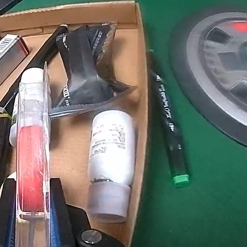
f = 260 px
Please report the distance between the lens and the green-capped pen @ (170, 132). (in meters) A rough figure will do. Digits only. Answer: 0.20
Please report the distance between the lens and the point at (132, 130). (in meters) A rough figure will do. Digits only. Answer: 0.19
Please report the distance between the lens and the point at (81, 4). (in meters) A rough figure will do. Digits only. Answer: 0.28
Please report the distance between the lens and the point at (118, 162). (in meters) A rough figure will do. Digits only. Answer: 0.17
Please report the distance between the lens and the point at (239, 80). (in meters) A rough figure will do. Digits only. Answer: 0.24
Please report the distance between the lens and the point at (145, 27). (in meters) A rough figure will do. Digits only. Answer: 0.30
